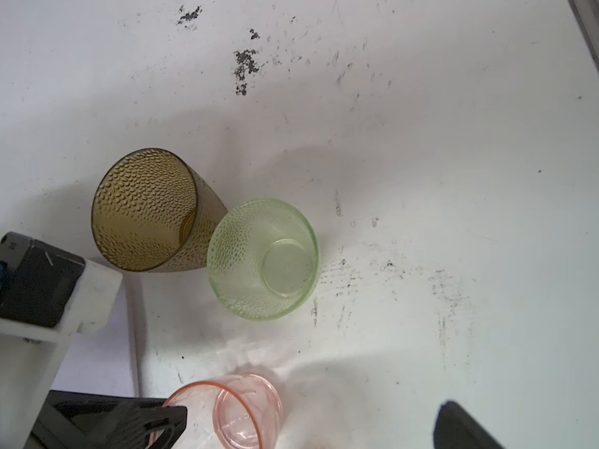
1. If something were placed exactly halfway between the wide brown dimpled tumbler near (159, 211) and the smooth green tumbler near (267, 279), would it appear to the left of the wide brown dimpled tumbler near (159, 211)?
No
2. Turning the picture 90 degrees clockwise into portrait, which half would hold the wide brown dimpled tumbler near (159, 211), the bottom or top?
Top
